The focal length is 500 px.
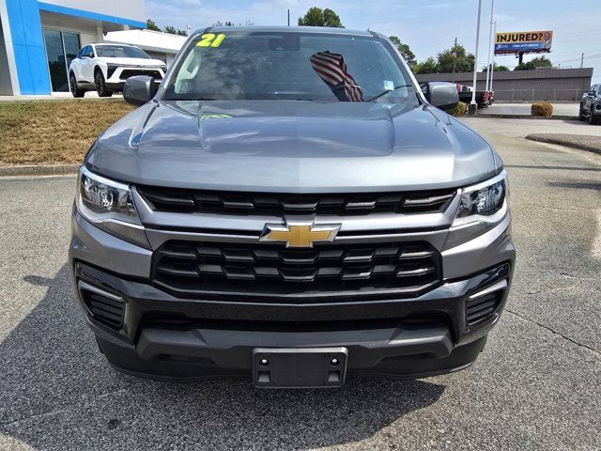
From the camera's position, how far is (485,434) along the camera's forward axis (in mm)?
2244

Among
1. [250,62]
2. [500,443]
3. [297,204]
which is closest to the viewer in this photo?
[297,204]

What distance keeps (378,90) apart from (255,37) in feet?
3.31

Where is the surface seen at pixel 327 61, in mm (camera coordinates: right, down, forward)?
(179, -1096, 3375)

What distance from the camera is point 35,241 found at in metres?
4.91

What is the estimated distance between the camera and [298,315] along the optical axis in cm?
182

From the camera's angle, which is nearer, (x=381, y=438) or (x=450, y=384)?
(x=381, y=438)

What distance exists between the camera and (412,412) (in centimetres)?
239

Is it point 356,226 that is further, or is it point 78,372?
point 78,372

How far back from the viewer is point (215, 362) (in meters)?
1.87

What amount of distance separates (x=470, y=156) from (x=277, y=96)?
4.39 feet

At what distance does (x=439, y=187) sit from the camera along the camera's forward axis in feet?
6.15

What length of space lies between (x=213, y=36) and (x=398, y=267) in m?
2.52

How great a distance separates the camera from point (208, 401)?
245cm

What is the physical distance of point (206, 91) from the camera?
305 centimetres

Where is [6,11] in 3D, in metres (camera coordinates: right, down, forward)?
(-11.29, -8.20, 19.36)

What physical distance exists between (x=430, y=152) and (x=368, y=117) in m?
0.54

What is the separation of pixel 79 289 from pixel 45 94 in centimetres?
2261

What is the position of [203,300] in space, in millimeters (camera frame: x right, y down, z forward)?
(-349, 268, 1813)

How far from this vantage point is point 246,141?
2.00 metres

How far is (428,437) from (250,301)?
108 centimetres

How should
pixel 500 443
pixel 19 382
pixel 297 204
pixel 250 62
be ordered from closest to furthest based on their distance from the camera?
pixel 297 204, pixel 500 443, pixel 19 382, pixel 250 62

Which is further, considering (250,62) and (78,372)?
(250,62)
